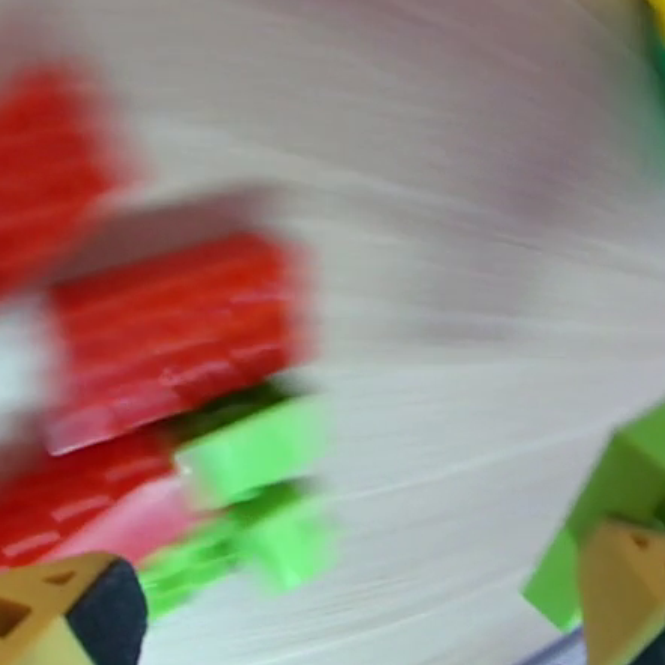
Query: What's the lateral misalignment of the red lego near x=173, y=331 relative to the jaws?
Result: Left 5.1 cm.
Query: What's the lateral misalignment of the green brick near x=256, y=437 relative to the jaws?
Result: Left 3.5 cm.
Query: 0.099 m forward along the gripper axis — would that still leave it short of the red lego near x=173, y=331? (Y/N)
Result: N.
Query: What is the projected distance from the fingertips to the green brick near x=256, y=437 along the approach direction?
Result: Approximately 5.1 cm.
